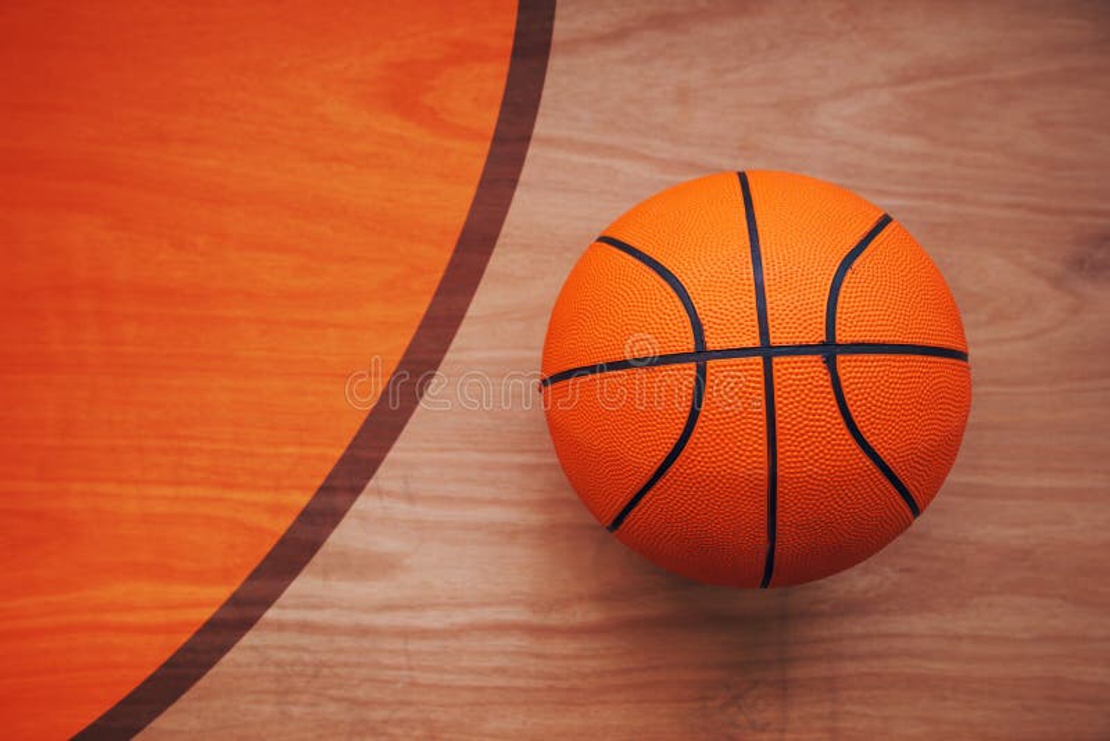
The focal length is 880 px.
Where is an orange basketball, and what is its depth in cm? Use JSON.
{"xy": [755, 380], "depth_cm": 48.0}
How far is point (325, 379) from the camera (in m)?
0.677
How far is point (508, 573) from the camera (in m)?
0.660
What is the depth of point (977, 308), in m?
0.682
